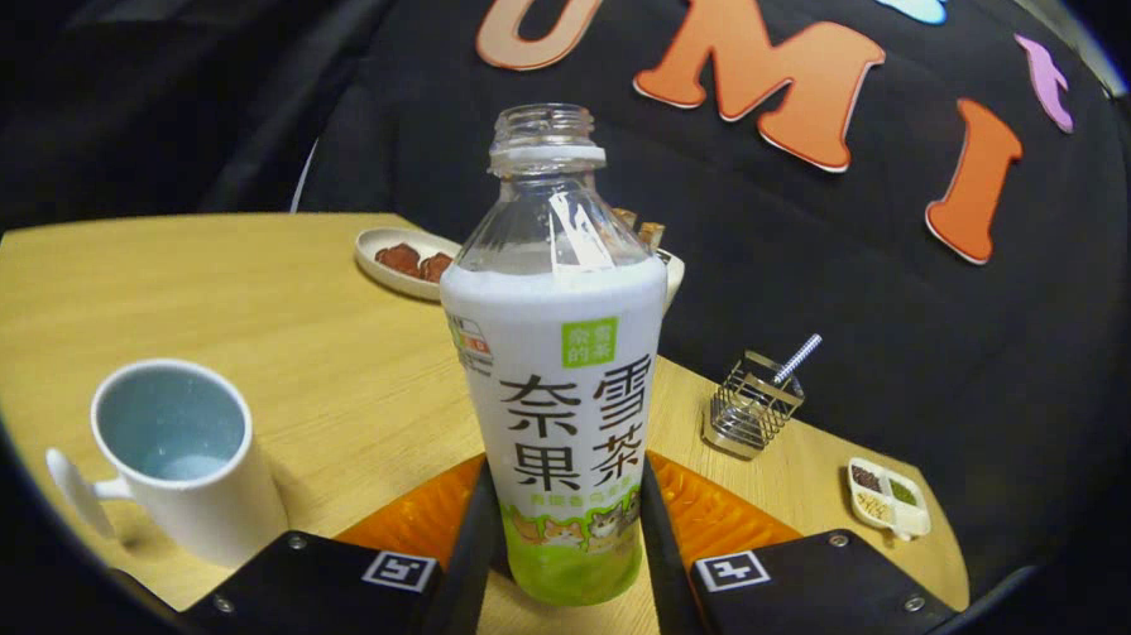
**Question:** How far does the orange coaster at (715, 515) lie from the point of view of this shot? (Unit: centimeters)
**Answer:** 10 cm.

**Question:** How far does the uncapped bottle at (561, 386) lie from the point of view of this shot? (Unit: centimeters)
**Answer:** 9 cm.

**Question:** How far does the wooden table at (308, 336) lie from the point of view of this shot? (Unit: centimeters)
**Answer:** 28 cm.

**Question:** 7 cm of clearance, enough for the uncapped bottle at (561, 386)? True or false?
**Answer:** True.

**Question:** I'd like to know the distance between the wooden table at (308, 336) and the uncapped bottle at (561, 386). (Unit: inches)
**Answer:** 11 in.

